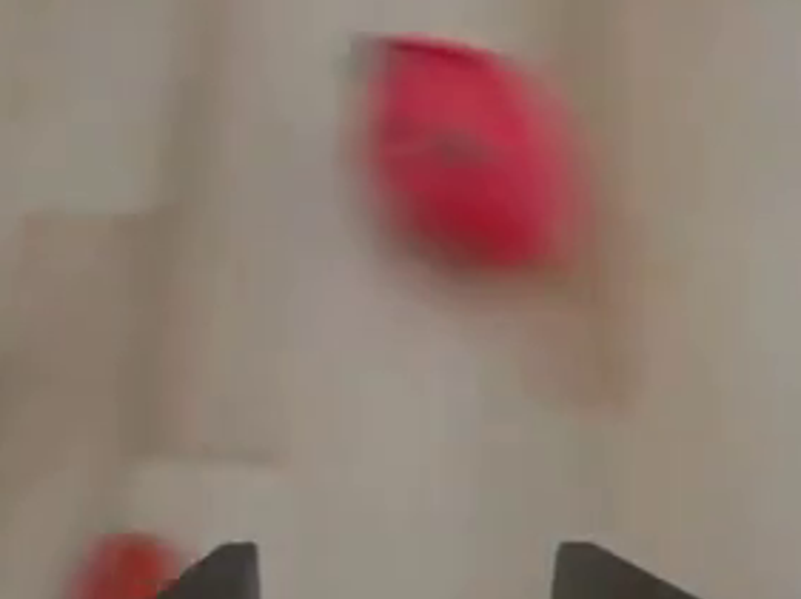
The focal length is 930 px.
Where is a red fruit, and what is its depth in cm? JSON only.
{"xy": [468, 141], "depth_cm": 22.8}
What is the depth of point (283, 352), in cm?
26.0
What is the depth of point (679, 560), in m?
0.231
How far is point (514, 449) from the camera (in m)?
0.245
